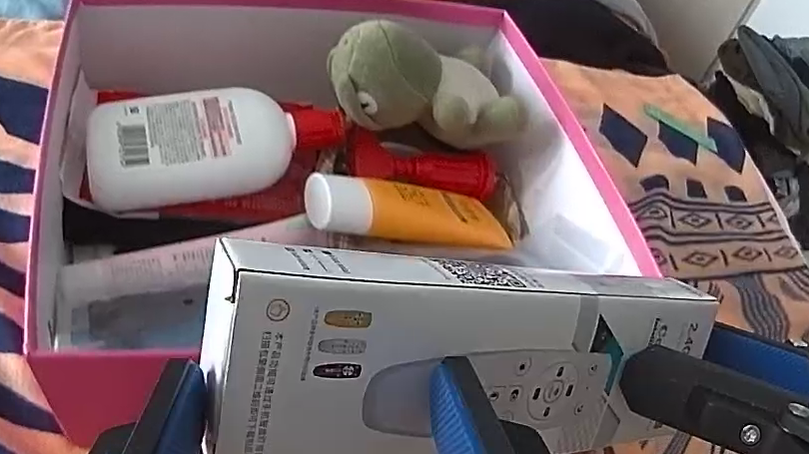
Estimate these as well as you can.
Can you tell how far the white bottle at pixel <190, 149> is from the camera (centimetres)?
33.2

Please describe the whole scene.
An open box with pink edges sits on orange patterned fabric, holding a white bottle with a red cap, an orange tube with a white cap, a green plush toy and other items. In front, blue and black gripper fingers are at a white package with a picture of a remote control on it. Dark clothes or fabric are piled in the background.

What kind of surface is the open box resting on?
An orange patterned fabric, like a bedspread

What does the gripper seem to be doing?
Moving a remote control's box into or out of a larger box

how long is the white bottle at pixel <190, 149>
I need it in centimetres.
14.9

